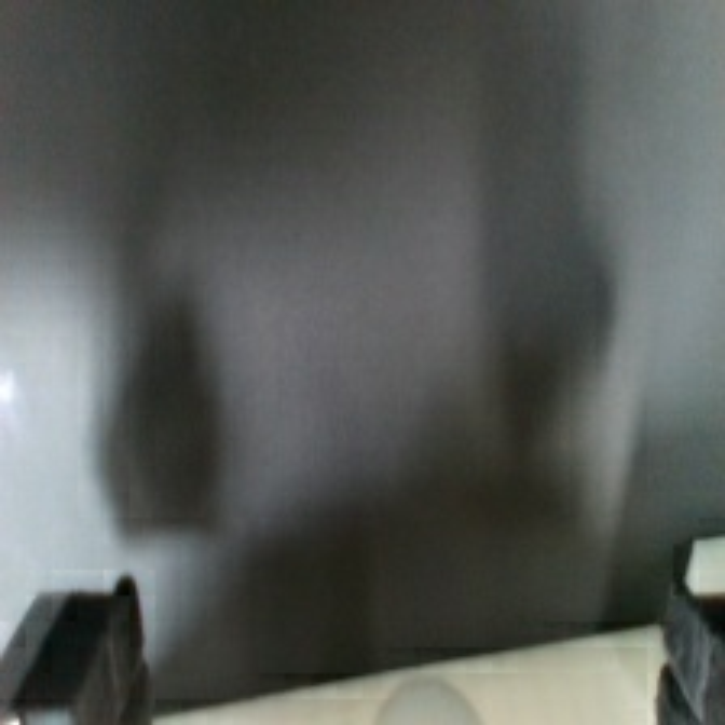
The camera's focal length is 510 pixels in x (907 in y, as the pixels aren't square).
Check if the point at (645, 606) is closer to camera than the point at (192, 334). Answer: No
what depth is the point at (279, 671) at
Measure in cm. Answer in a sentence. Answer: The picture puts the point at (279, 671) at a depth of 10.7 cm.
Camera distance of the point at (21, 341), in cm? Answer in a sentence. Answer: Measured from the camera, the point at (21, 341) is 7.7 cm away.
